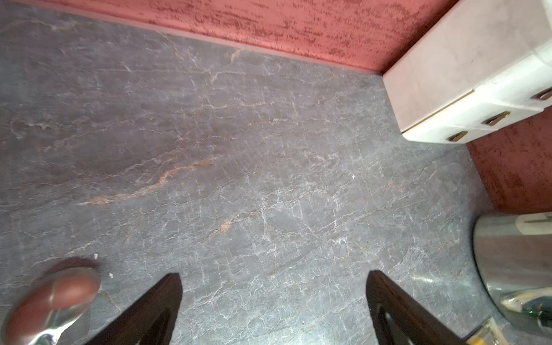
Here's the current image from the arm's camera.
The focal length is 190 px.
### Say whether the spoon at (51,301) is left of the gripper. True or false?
true

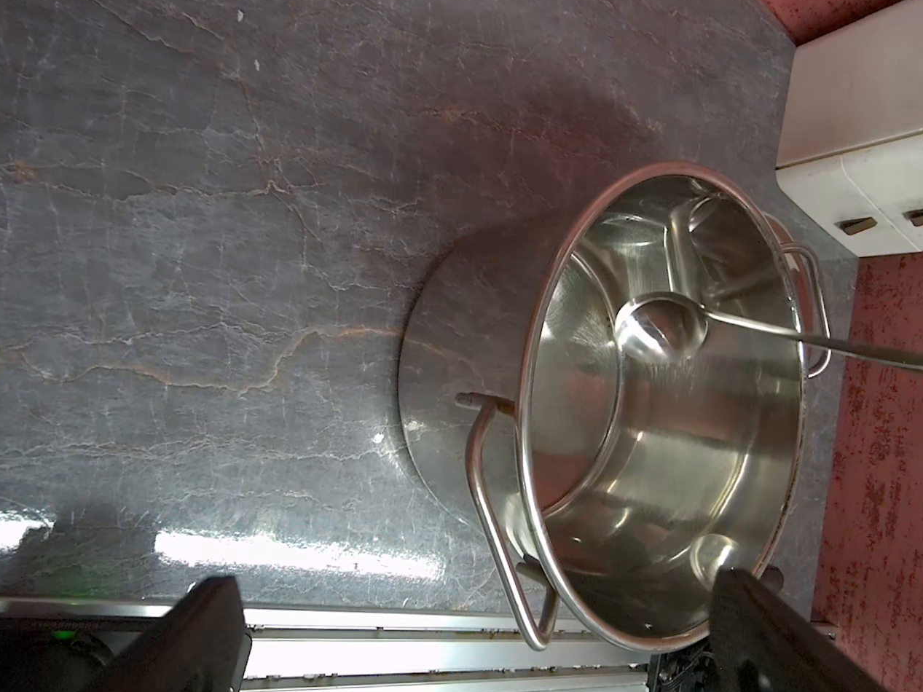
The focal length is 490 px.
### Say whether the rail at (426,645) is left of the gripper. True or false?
true

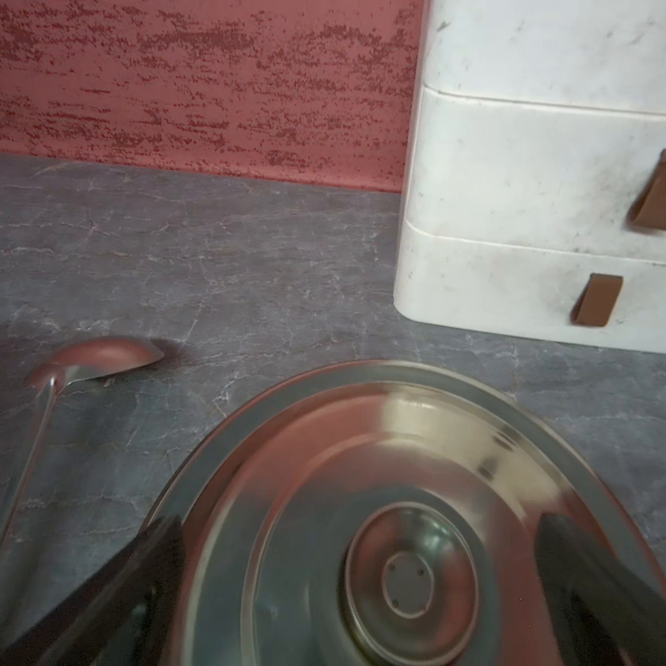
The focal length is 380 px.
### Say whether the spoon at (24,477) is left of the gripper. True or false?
true

